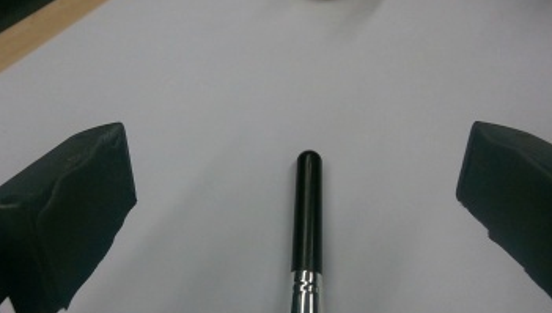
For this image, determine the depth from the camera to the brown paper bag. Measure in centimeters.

No brown paper bag in view

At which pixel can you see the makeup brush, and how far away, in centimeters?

column 307, row 225, 19.3 cm

